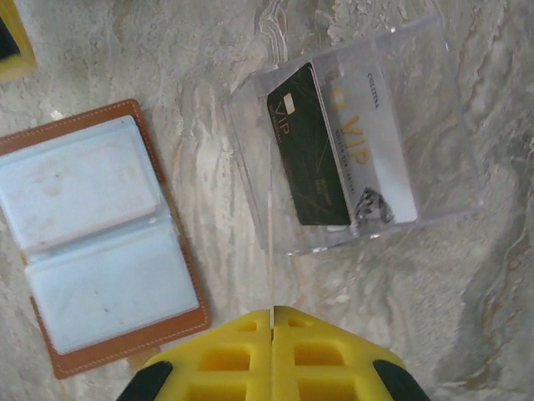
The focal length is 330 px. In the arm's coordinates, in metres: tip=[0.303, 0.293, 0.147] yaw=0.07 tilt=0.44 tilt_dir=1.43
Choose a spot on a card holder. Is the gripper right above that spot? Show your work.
Card holder: pixel (88, 204)
Spot straight below the gripper: (251, 251)
Error right in the picture ≈ -0.103 m
Error up in the picture ≈ 0.034 m
Picture right, in the arm's axes = (cos(yaw), sin(yaw)) = (cos(0.07), sin(0.07)) = (0.998, 0.070)
Picture up, in the arm's axes = (-sin(yaw), cos(yaw)) = (-0.070, 0.998)
Move = error right × picture right + error up × picture up = -0.103 × (0.998, 0.070) + 0.034 × (-0.070, 0.998) = (-0.105, 0.027) m
Target = tip + move = (0.303, 0.293) + (-0.105, 0.027) = (0.198, 0.320) m
Distance to move = √((-0.105)² + 0.027²) = 0.108 m
Lined up (within 0.02 m)? 0.108 ≥ 0.02, so no
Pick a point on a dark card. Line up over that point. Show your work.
Dark card: pixel (294, 104)
Spot straight below the gripper: (251, 251)
Error right in the picture ≈ 0.024 m
Error up in the picture ≈ 0.091 m
Picture right, in the arm's axes = (cos(yaw), sin(yaw)) = (cos(0.07), sin(0.07)) = (0.998, 0.070)
Picture up, in the arm's axes = (-sin(yaw), cos(yaw)) = (-0.070, 0.998)
Move = error right × picture right + error up × picture up = 0.024 × (0.998, 0.070) + 0.091 × (-0.070, 0.998) = (0.018, 0.092) m
Target = tip + move = (0.303, 0.293) + (0.018, 0.092) = (0.321, 0.385) m
Distance to move = √(0.018² + 0.092²) = 0.094 m
Already lined up (within 0.02 m)? 0.094 ≥ 0.02, so no
